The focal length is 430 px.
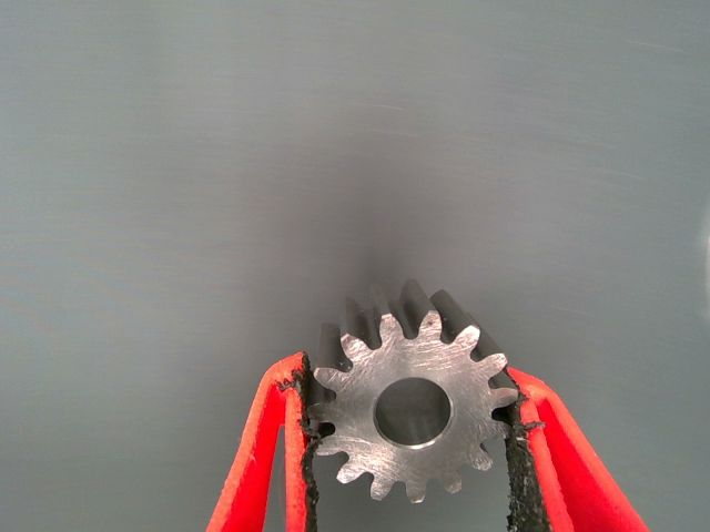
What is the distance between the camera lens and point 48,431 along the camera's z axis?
16.1 centimetres

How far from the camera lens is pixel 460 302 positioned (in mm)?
161

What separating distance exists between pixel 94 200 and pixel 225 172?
4.6cm

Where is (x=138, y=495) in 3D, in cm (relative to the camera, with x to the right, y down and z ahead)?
(-8.8, 8.8, 16.7)

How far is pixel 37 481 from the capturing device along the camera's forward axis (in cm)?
16.4

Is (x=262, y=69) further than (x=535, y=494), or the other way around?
(x=262, y=69)

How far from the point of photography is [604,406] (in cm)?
17.3

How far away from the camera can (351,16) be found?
142mm

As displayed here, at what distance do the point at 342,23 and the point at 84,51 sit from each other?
85 mm

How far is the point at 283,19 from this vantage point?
5.56 inches

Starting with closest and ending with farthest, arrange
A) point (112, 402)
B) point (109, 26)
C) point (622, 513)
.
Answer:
point (622, 513) < point (109, 26) < point (112, 402)

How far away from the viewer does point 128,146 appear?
0.14 metres

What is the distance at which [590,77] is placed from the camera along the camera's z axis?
149mm

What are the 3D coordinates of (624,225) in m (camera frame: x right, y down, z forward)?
(0.098, -0.017, 0.160)

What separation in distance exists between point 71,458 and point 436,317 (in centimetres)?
16.3

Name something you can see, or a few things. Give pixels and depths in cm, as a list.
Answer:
- planetary gear [411,405]: 9.0 cm

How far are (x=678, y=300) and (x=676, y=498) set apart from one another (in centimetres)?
8.7

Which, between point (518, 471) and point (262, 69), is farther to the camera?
point (262, 69)
